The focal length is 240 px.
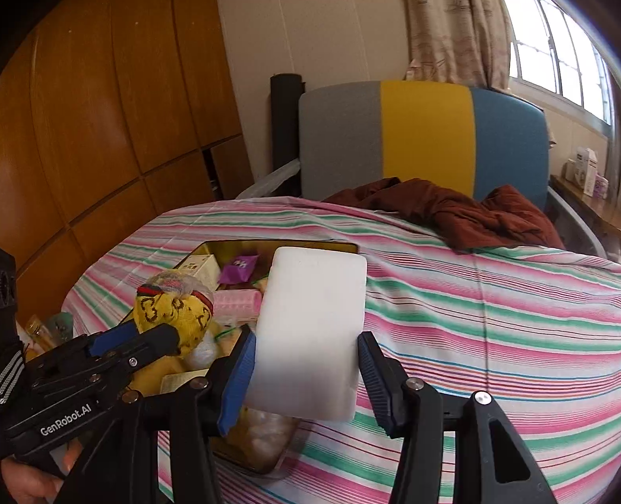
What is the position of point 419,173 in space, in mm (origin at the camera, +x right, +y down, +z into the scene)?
(435, -321, 859)

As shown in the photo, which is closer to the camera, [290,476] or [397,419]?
[397,419]

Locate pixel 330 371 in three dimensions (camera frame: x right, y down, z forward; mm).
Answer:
(10, 58, 107)

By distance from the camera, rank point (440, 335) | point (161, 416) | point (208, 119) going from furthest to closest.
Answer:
point (208, 119) → point (440, 335) → point (161, 416)

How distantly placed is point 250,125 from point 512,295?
5.078ft

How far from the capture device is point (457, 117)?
27.74 inches

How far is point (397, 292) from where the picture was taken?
29.8 cm

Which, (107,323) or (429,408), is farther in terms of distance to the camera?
(107,323)

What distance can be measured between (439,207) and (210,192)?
116.6 cm

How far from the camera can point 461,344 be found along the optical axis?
217 mm

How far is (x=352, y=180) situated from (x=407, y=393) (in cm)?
101.1

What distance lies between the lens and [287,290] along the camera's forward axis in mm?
134

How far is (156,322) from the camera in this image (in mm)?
128

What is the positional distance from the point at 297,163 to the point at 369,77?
599mm

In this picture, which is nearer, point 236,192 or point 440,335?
point 440,335

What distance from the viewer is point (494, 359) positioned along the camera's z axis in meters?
0.191

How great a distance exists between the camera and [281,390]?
0.343 ft

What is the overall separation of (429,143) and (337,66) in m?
0.643

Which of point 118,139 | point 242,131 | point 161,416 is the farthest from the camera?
point 242,131

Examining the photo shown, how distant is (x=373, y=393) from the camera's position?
0.082 m

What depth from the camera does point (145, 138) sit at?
2.581 feet

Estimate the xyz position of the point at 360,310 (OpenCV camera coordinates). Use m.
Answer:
(0.028, 0.032, 0.128)

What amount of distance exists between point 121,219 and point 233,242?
0.735 m
